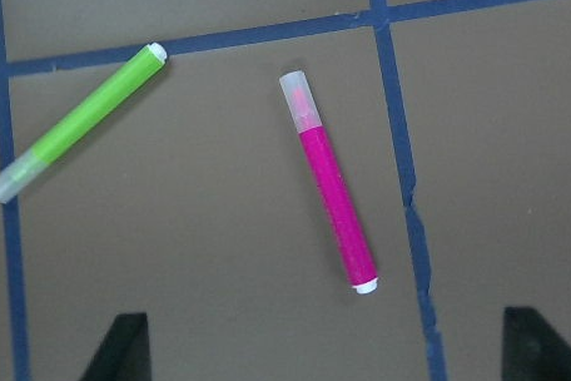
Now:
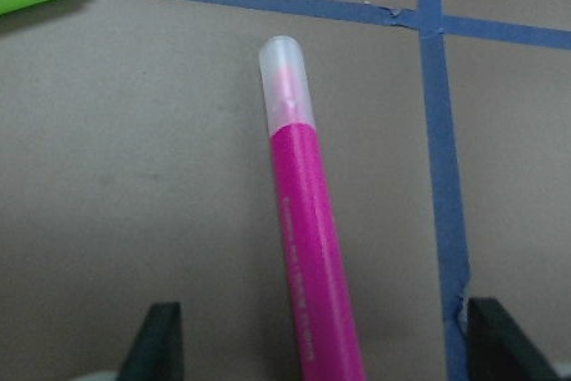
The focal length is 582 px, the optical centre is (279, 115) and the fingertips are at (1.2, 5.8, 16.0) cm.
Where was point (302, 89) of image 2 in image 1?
[310, 103]
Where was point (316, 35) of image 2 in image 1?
[309, 51]
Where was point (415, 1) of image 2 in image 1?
[368, 1]
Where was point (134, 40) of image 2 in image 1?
[206, 89]
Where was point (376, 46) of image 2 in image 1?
[348, 49]
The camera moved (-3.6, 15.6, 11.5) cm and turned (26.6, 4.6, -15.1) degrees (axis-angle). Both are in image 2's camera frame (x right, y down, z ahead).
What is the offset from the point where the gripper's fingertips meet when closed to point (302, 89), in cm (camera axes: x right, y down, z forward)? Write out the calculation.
In image 1: (310, 103)
Lens distortion: small
Without the rotation = (310, 103) rotated by (-26.6, -4.6, 15.1) degrees = (227, 391)
Parallax in y = 391 - 89 = 302 px
Pixels from centre = 391 - 115 = 276 px
Depth = (focal length * move down - pixels from centre * move ahead) / parallax = (582 * 15.6 - 276 * 11.5) / 302 = (9079.2 - 3174) / 302 = 5905.2 / 302 = 19.6 cm
Right of the camera = (x - centre x) * depth / focal length = (302 - 279) * 19.6 / 582 = 0.8 cm
Down from the camera = (y - centre y) * depth / focal length = (89 - 115) * 19.6 / 582 = -0.9 cm
From the fingertips = (right, down, depth) - fingertips = (0.8, -0.9, 19.6) - (1.2, 5.8, 16.0) = (-0.4, -6.7, 3.6) cm
Would the fingertips close on that exact spot? no
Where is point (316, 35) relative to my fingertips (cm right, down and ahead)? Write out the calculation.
In image 1: (309, 51)
Lens distortion: small
Without the rotation = (309, 51) rotated by (-26.6, -4.6, 15.1) degrees = (241, 332)
Parallax in y = 332 - 35 = 297 px
Pixels from centre = 332 - 115 = 217 px
Depth = (focal length * move down - pixels from centre * move ahead) / parallax = (582 * 15.6 - 217 * 11.5) / 297 = (9079.2 - 2495.5) / 297 = 6583.7 / 297 = 22.2 cm
Right of the camera = (x - centre x) * depth / focal length = (316 - 279) * 22.2 / 582 = 1.4 cm
Down from the camera = (y - centre y) * depth / focal length = (35 - 115) * 22.2 / 582 = -3.1 cm
From the fingertips = (right, down, depth) - fingertips = (1.4, -3.1, 22.2) - (1.2, 5.8, 16.0) = (0.2, -8.9, 6.2) cm
Would the fingertips close on that exact spot? no
